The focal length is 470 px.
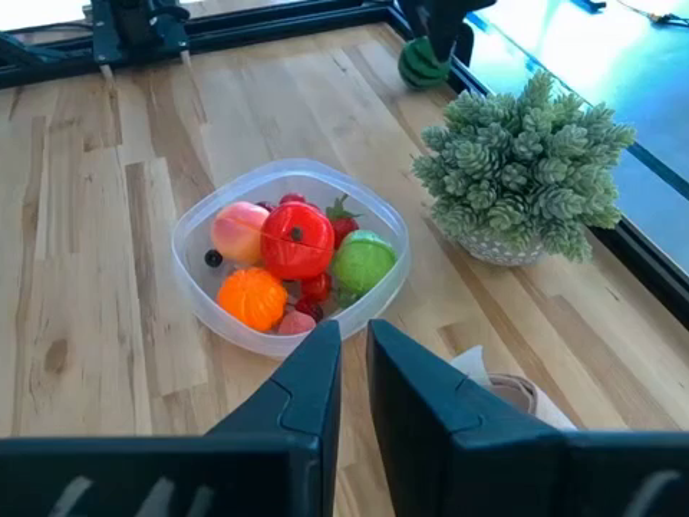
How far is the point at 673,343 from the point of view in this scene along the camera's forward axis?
1.317 feet

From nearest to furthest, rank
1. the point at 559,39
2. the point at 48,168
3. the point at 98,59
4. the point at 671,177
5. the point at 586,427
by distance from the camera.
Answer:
the point at 586,427 → the point at 48,168 → the point at 98,59 → the point at 671,177 → the point at 559,39

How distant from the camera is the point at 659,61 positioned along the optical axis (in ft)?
9.254

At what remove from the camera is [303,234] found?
14.45 inches

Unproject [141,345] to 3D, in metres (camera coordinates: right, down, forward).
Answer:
(-0.165, 0.071, 0.368)

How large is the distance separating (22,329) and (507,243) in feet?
1.328

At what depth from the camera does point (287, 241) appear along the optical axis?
367 millimetres

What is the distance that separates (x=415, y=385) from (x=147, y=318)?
14.23 inches

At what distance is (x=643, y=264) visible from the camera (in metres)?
0.448

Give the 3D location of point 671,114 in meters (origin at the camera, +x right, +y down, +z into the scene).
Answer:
(1.634, -0.725, 2.457)

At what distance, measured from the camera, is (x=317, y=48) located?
0.730 m

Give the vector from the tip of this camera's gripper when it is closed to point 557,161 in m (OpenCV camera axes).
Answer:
(0.147, -0.087, 0.231)

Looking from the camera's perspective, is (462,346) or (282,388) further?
(462,346)

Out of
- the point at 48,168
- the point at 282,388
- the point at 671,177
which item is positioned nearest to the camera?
the point at 282,388

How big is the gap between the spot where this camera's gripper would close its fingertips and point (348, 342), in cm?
27.3

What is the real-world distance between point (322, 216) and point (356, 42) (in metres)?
0.482

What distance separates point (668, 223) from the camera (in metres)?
1.862

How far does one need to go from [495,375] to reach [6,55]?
713 millimetres

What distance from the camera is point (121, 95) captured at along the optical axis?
61.9cm

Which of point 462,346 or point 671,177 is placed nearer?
point 462,346

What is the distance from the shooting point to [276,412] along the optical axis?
0.063m

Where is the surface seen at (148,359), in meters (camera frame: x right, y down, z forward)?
(-0.156, 0.081, 0.360)

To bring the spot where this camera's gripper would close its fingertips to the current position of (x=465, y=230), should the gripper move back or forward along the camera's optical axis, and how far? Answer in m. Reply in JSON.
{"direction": "forward", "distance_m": 0.267}

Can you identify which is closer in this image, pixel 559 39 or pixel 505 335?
pixel 505 335

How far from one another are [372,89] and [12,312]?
19.96 inches

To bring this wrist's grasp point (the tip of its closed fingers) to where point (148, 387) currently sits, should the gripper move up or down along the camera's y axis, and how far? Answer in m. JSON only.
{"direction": "down", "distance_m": 0.079}

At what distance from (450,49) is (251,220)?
346 mm
